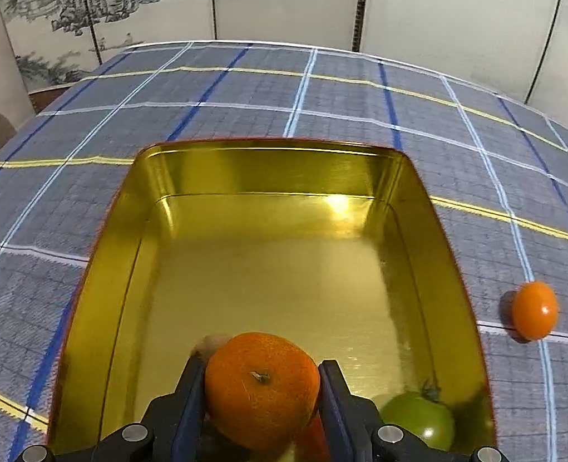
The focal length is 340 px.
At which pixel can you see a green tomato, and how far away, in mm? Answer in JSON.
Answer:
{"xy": [418, 420], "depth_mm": 119}

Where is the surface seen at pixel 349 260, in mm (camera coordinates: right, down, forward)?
(42, 18, 213)

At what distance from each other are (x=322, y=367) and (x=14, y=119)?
1.81 meters

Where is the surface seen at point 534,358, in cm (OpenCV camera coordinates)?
(16.8, 7.6, 16.9)

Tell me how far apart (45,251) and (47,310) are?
0.05 meters

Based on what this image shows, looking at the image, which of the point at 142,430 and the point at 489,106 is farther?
the point at 489,106

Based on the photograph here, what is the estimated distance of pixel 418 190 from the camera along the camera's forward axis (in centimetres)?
19.6

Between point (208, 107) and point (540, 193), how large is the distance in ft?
1.20

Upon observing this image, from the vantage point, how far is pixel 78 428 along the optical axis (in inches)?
4.32

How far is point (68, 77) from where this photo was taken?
1.16 metres

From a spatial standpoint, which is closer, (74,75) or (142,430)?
(142,430)

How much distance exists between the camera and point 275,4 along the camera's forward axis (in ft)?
2.69

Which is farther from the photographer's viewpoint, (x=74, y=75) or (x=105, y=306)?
(x=74, y=75)

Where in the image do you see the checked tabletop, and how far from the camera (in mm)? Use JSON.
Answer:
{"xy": [510, 181], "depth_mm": 295}

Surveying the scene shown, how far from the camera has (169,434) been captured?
2.74 inches

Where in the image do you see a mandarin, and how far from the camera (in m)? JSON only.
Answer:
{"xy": [262, 392], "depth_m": 0.093}

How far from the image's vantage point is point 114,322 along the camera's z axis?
16.5 cm

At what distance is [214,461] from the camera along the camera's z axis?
0.12m

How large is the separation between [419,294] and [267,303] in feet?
0.30

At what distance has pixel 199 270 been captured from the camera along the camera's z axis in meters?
0.20
